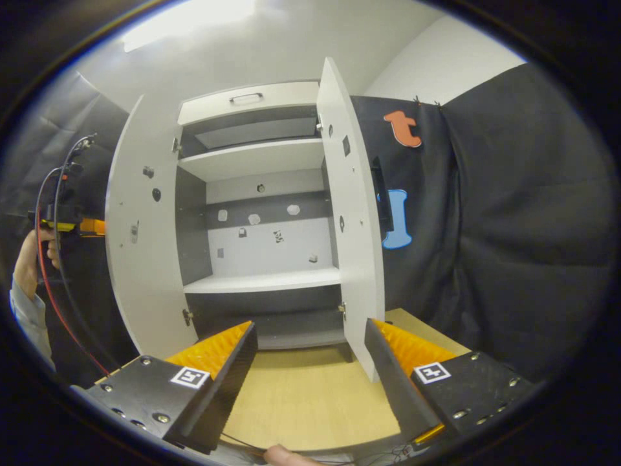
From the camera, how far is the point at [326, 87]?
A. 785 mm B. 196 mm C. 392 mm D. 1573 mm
C
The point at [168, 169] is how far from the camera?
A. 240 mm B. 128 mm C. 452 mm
C
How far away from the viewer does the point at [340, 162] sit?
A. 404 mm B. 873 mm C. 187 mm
A
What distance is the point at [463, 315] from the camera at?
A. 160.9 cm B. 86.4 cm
B
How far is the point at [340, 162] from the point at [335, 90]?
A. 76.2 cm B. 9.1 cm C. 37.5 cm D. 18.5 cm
D
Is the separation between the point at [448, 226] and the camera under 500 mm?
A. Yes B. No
B
